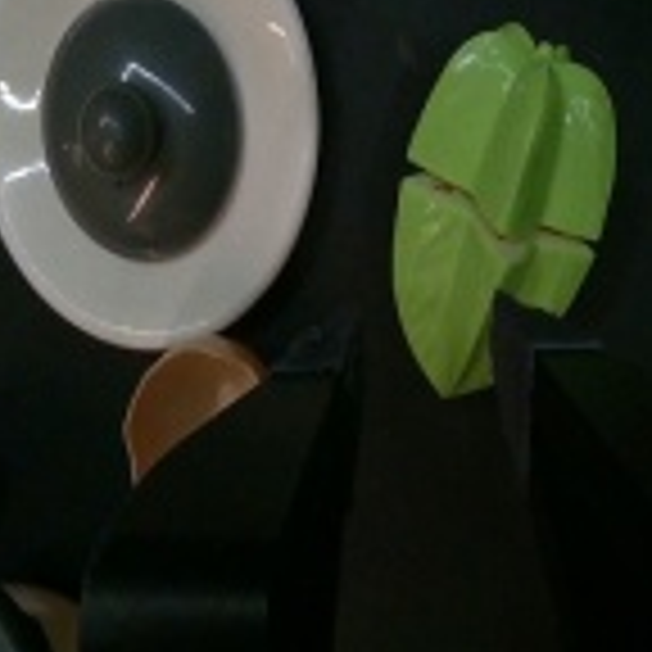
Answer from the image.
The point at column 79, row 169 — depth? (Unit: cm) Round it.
21 cm
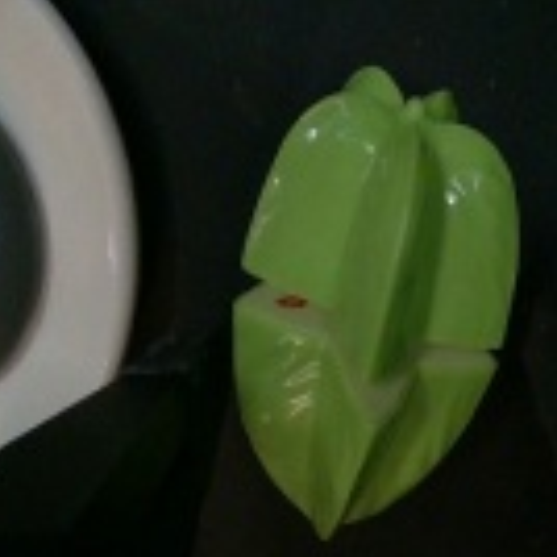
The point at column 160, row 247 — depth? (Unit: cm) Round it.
16 cm
